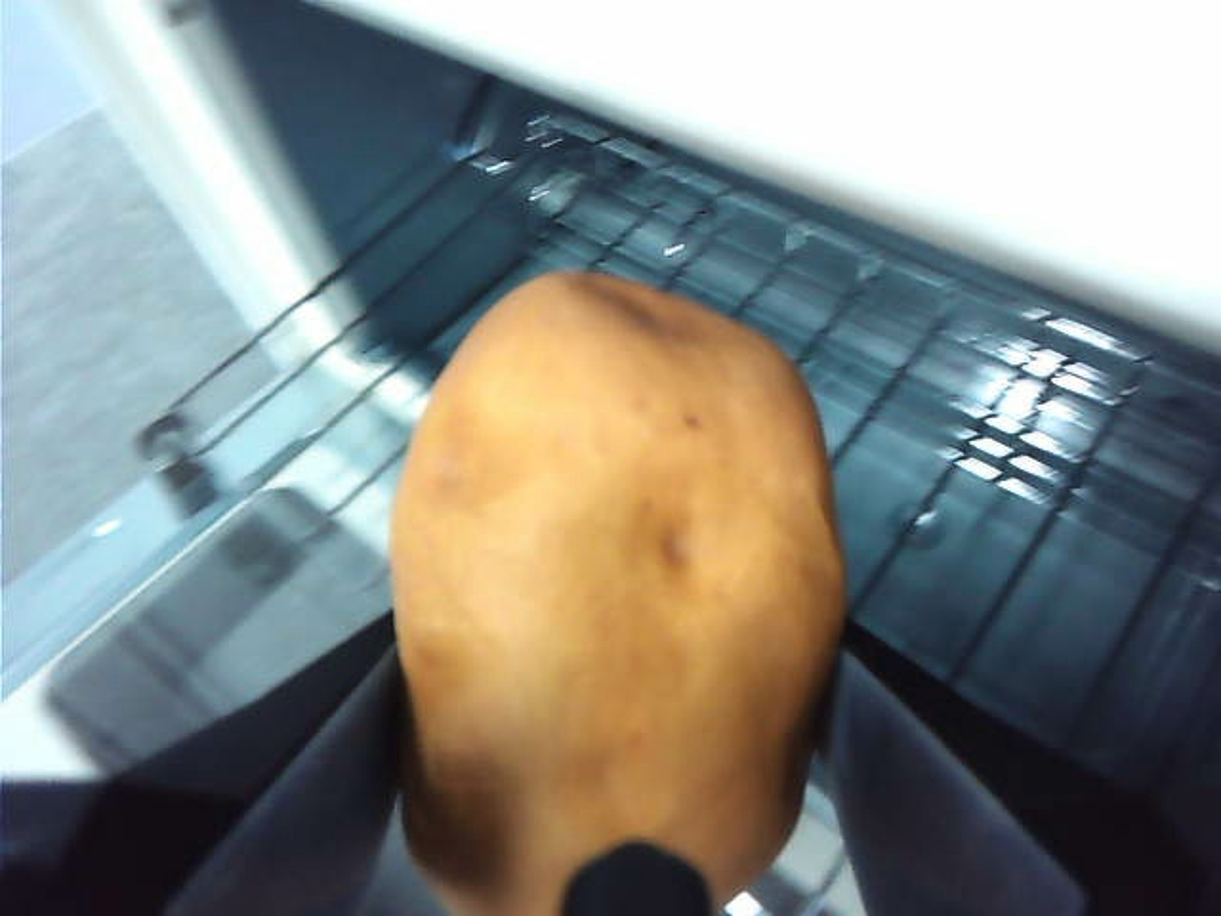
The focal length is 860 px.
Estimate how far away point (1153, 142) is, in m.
0.075
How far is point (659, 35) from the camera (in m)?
0.094
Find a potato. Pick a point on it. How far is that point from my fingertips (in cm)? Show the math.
Where the fingertips would meet: at (624, 621), depth: about 13.4 cm
Potato: at (622, 594), depth: about 9.0 cm
Ahead = object depth - fingertip depth = 9.0 - 13.4 = -4.4 cm
Right of the fingertips: about 0.0 cm
Down from the fingertips: about -1.1 cm
Distance = sqrt(ahead^2 + right^2 + down^2) = sqrt((-4.4)^2 + 0.0^2 + (-1.1)^2) = 4.5 cm
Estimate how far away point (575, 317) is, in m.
0.100
